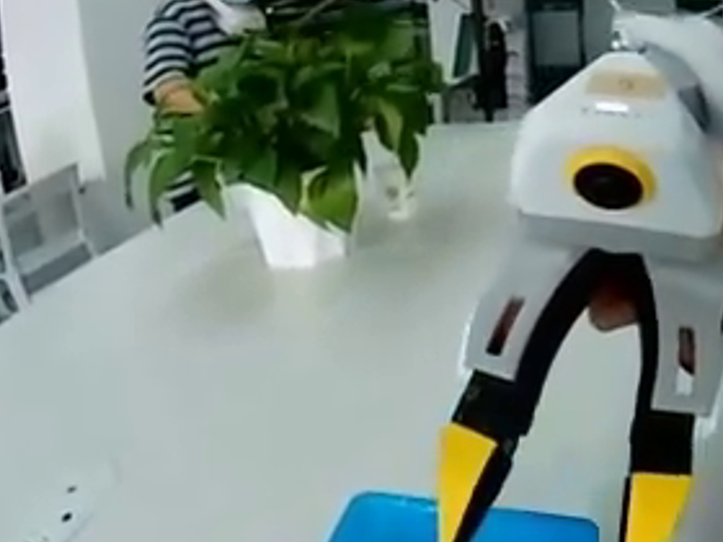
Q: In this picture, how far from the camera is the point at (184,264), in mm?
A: Around 856mm.
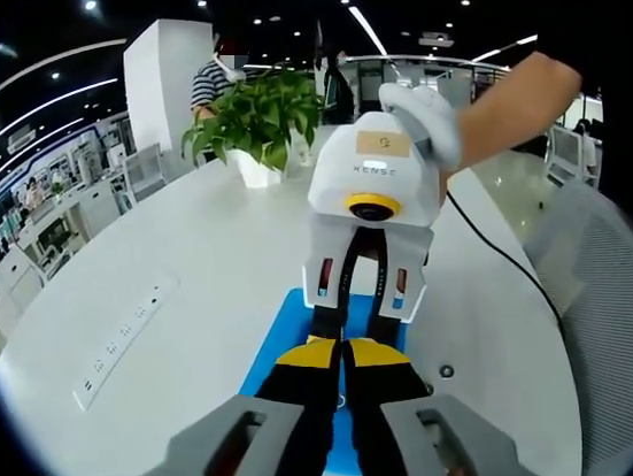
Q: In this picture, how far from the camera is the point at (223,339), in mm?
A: Around 264mm.
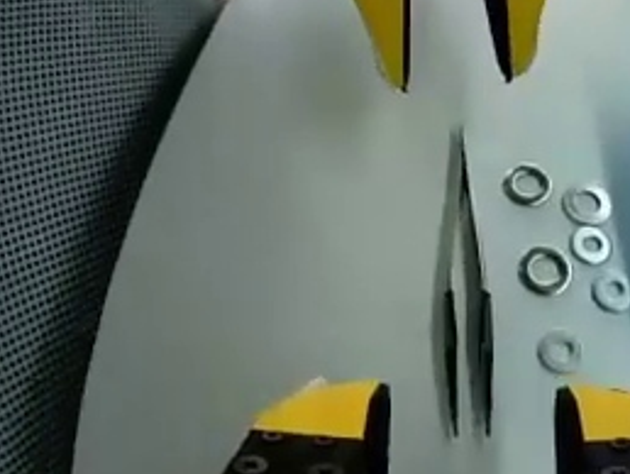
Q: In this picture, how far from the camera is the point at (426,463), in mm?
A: Around 146mm.
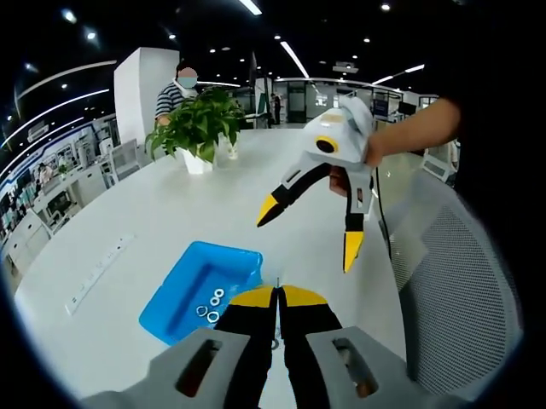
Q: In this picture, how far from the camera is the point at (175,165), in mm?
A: Around 822mm.
